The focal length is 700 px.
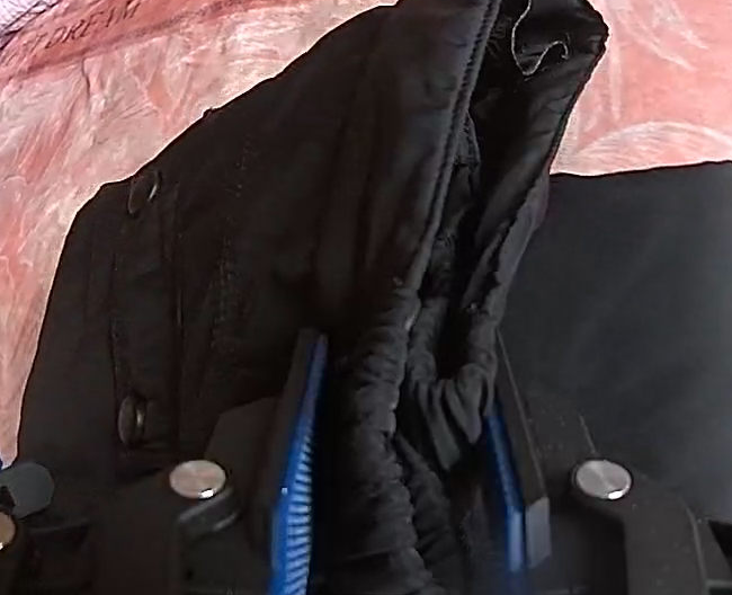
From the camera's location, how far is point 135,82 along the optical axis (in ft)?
1.969

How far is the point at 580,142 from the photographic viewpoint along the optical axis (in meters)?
0.314

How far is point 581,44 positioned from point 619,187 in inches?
3.91

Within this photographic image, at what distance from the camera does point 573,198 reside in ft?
0.780

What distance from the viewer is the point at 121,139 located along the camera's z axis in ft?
1.838

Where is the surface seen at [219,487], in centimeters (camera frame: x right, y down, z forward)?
(-1.8, 2.3, 8.0)

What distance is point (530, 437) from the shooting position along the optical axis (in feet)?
0.287

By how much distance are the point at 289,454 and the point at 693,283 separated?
16.9cm

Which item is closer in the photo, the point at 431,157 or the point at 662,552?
the point at 662,552

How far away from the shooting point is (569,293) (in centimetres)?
22.7

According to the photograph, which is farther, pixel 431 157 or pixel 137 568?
pixel 431 157

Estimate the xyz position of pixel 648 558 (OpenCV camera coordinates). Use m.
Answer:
(0.029, 0.029, 0.065)

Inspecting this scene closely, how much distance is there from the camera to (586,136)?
0.314 m

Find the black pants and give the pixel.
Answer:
(353, 232)

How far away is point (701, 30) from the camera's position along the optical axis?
304 millimetres

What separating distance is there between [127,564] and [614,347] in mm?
180

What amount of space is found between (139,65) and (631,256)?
542mm
